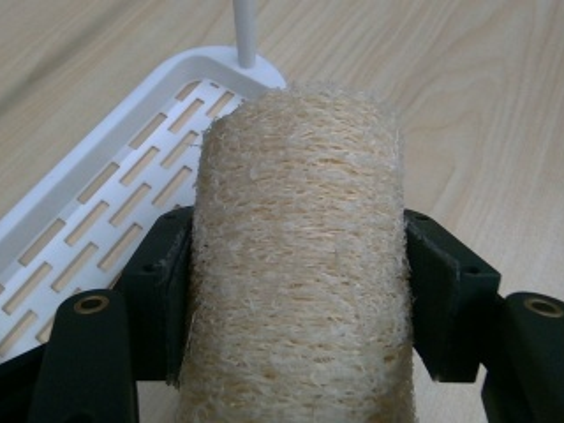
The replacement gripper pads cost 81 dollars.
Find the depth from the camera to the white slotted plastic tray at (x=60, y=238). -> approximately 145 mm
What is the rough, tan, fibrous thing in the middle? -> It looks like a loofah sponge.
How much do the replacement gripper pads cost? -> 81 dollars
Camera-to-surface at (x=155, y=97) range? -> approximately 166 mm
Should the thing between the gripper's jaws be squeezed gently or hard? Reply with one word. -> Gently
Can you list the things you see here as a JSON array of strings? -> ["loofah", "white slotted tray", "wooden surface", "black gripper jaws"]
